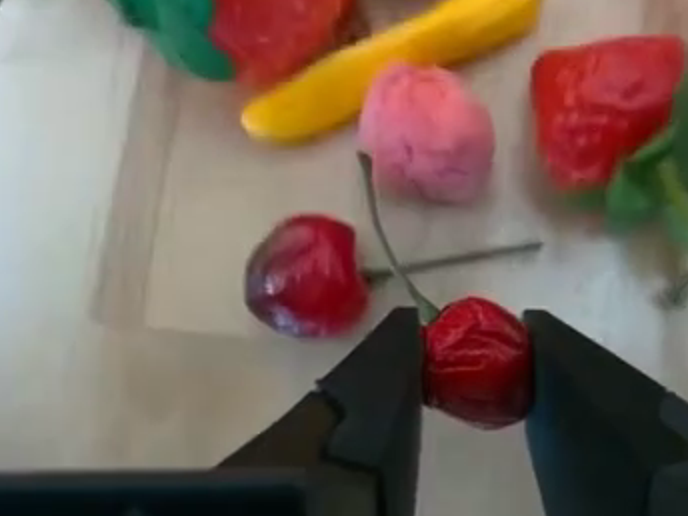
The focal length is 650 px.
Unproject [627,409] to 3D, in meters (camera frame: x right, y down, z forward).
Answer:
(0.031, 0.017, 0.069)

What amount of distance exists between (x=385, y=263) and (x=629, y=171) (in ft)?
0.17

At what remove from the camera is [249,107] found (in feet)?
0.43

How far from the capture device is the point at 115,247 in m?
0.14

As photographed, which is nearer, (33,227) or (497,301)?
(497,301)

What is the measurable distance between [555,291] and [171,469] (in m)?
0.08

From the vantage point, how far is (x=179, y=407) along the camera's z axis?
5.36 inches

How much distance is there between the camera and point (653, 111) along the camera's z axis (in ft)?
0.32

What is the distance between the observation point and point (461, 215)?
130mm

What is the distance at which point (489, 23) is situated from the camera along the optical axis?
0.12 metres

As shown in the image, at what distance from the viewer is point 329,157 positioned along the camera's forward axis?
136mm

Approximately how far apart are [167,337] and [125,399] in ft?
0.05

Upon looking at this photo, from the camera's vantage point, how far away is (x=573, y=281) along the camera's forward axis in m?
0.12

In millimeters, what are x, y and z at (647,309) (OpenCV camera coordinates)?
(58, 10, 120)

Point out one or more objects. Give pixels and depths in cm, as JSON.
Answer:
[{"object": "small red cherry", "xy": [479, 365], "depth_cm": 9.4}]

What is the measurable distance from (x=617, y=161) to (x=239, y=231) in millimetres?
77

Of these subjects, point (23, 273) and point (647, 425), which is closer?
point (647, 425)

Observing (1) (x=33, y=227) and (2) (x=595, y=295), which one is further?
(1) (x=33, y=227)
